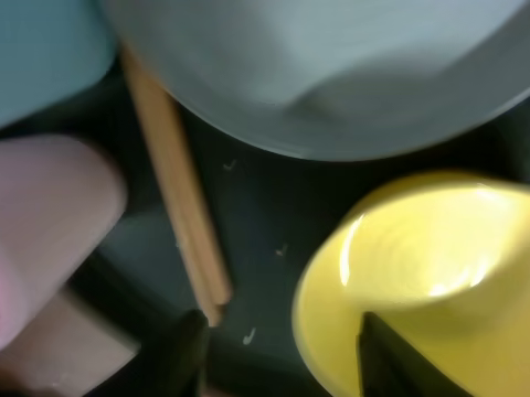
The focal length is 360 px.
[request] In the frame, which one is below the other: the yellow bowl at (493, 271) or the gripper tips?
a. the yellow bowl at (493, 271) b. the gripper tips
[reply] b
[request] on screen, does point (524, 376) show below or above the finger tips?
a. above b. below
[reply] b
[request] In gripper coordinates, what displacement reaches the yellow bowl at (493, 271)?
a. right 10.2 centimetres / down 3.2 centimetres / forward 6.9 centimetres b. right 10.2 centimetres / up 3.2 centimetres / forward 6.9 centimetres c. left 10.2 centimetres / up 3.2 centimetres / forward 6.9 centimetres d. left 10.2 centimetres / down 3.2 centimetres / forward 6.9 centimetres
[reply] a
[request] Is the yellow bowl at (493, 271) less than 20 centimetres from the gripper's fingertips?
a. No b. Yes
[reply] b
